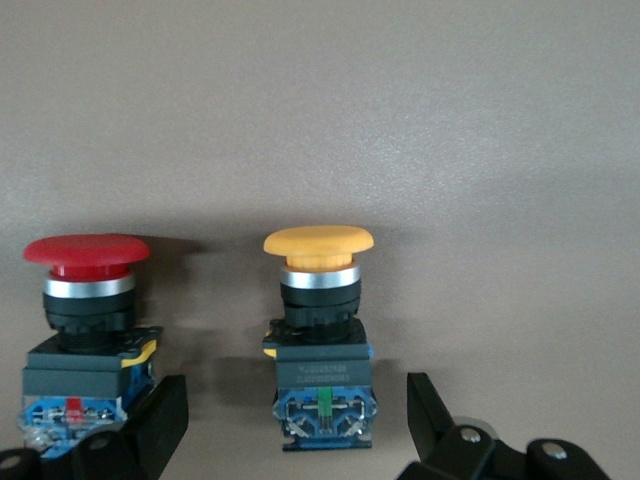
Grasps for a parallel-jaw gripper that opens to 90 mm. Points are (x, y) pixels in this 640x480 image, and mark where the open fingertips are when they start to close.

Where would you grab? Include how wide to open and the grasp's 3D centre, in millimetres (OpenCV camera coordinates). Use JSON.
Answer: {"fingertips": [[240, 329], [388, 325]], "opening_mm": 59, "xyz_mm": [-3, 34, 153]}

